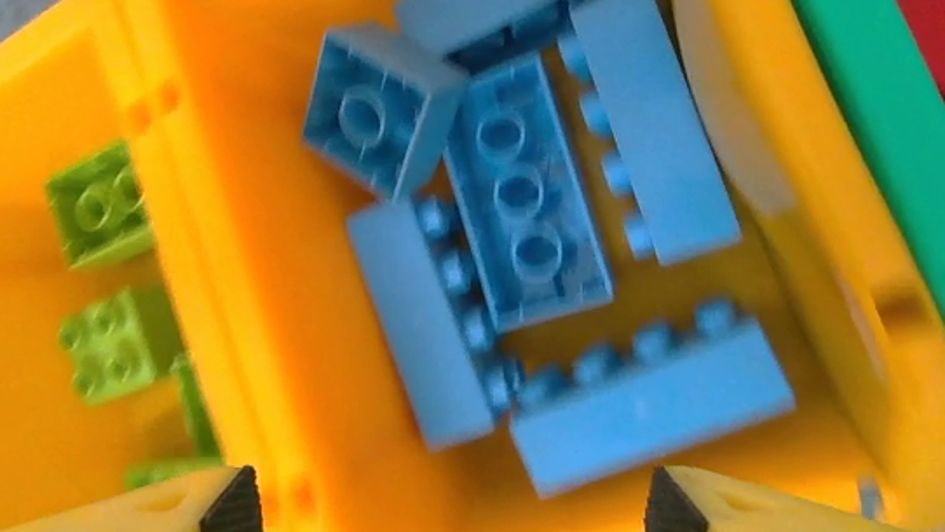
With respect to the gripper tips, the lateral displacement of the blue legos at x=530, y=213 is 0.02 meters to the right.
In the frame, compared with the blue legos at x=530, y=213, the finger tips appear lower.
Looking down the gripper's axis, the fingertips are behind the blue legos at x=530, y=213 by 0.09 meters.
